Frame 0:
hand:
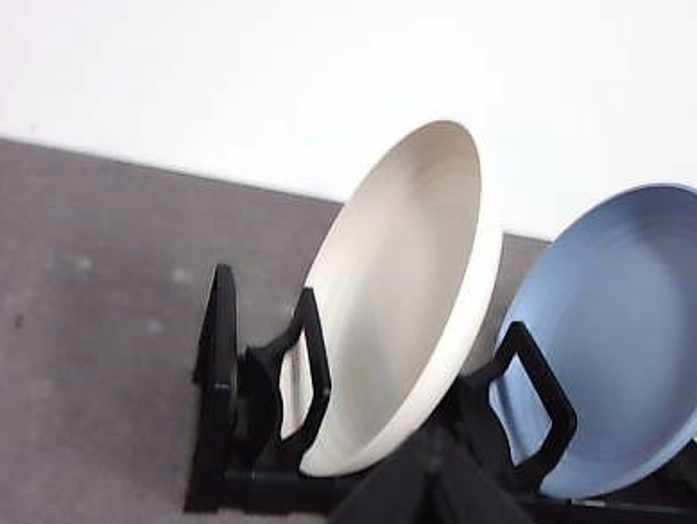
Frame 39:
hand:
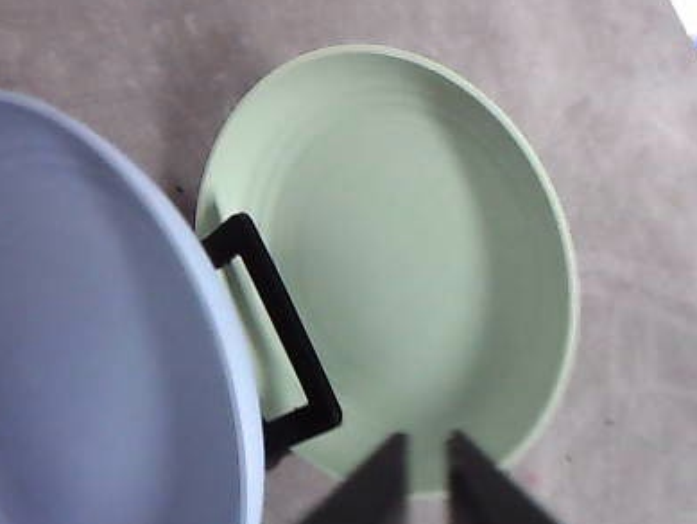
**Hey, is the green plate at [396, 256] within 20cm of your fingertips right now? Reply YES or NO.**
NO

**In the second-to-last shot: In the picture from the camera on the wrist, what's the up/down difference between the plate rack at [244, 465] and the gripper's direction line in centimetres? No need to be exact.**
Moving 15cm down aligns it.

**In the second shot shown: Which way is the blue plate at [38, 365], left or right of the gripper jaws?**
Going by the photo, left.

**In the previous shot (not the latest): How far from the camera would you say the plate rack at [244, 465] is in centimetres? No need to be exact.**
About 41cm.

